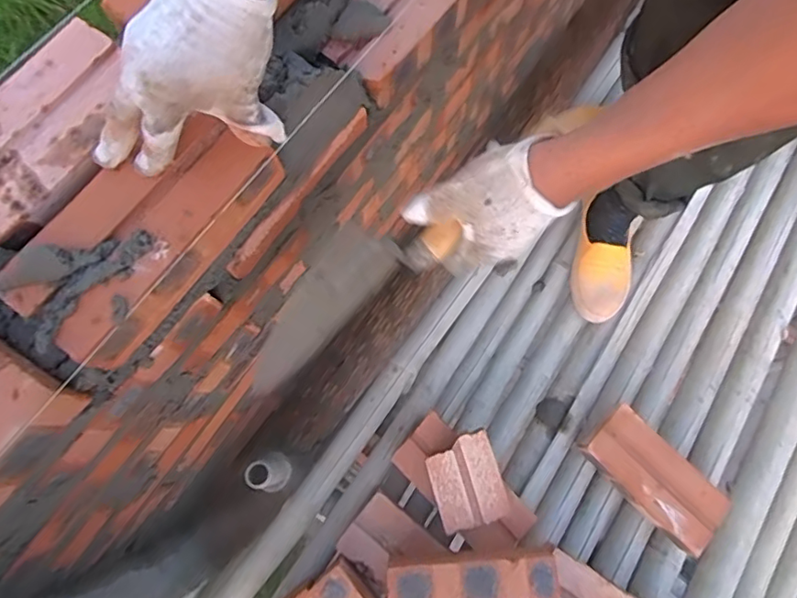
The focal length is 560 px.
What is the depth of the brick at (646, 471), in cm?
81.8
